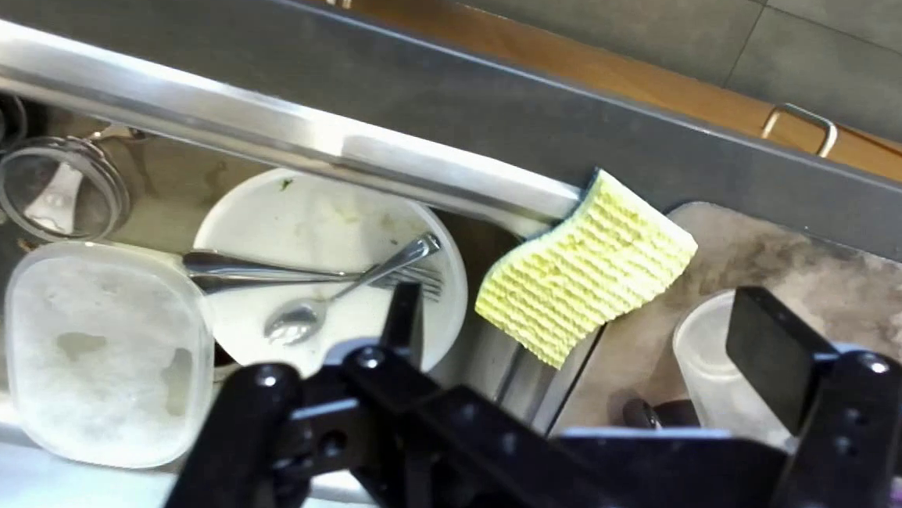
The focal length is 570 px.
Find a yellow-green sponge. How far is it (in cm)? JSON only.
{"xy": [590, 268], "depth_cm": 31.3}
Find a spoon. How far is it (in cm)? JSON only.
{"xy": [295, 321], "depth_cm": 47.0}
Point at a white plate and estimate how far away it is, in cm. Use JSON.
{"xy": [309, 206], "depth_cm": 43.9}
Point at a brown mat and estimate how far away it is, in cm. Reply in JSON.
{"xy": [871, 284], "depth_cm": 34.4}
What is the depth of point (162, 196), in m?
0.45
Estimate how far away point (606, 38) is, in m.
1.11
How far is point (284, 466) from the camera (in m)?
0.10
